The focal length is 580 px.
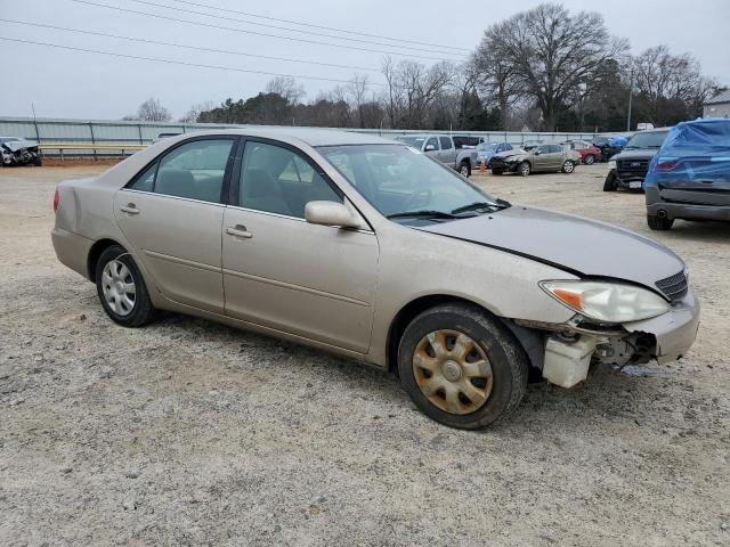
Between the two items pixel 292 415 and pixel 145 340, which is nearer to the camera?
pixel 292 415

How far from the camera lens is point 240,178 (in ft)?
12.7

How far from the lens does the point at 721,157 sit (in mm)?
7699

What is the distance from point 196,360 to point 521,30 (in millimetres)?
76325

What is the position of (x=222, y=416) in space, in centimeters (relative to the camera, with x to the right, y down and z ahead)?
(-79, 80, 326)

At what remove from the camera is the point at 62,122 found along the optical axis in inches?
1315

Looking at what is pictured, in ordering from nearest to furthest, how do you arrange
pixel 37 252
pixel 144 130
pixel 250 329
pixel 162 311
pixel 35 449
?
pixel 35 449
pixel 250 329
pixel 162 311
pixel 37 252
pixel 144 130

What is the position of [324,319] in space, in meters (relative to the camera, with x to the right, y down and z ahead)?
(-0.24, 0.27, 3.42)

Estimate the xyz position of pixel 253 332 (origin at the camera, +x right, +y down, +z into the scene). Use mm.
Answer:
(-785, 415, 4113)

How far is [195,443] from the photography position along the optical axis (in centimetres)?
298

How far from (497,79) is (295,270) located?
74.1 m

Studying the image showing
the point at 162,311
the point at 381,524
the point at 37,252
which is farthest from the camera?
the point at 37,252

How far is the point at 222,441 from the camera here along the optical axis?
3002 millimetres

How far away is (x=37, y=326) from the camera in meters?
4.69

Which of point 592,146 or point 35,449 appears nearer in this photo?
point 35,449

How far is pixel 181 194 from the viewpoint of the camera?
4.12 metres

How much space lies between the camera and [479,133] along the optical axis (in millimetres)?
47938

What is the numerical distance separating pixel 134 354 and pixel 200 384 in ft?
2.46

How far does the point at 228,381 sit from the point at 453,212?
1.77 m

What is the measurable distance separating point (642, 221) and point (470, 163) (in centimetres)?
1486

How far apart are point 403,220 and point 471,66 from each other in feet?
247

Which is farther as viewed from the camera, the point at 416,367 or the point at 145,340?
the point at 145,340

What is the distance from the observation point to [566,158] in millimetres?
27750
